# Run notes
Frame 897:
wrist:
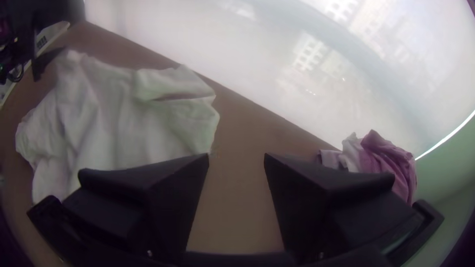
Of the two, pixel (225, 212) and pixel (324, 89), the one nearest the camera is pixel (225, 212).
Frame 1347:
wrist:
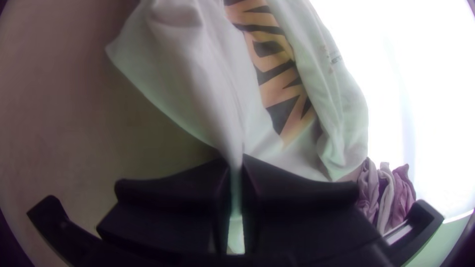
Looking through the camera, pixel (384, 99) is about 15.5 in away.
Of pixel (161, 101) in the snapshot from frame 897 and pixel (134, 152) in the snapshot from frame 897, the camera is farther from pixel (161, 101) in the snapshot from frame 897.
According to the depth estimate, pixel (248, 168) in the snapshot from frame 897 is 11.6 in from the camera.
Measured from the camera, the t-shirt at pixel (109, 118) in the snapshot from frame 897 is 10.0 in away.
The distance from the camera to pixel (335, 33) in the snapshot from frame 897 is 12.5 in.
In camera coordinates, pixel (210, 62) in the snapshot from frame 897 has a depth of 18.1 in.
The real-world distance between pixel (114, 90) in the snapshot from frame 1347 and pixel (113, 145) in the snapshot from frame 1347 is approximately 1.5 in.
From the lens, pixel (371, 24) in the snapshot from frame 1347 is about 13.9 in away.
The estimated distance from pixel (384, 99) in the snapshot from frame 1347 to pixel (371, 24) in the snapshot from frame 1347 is 9.7 in.
